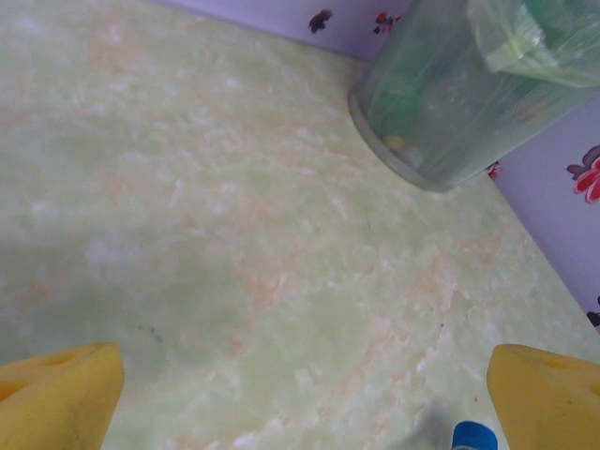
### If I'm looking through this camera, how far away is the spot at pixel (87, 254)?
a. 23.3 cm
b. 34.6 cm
a

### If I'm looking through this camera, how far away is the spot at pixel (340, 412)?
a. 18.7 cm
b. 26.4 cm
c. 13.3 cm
b

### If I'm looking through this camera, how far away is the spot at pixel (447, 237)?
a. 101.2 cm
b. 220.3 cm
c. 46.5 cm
c

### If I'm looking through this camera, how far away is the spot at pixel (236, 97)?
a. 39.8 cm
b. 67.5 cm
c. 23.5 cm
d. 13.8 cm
a

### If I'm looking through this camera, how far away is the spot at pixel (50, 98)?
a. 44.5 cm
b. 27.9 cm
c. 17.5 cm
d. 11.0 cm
b

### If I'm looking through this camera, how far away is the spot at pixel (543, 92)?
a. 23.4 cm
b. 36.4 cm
b

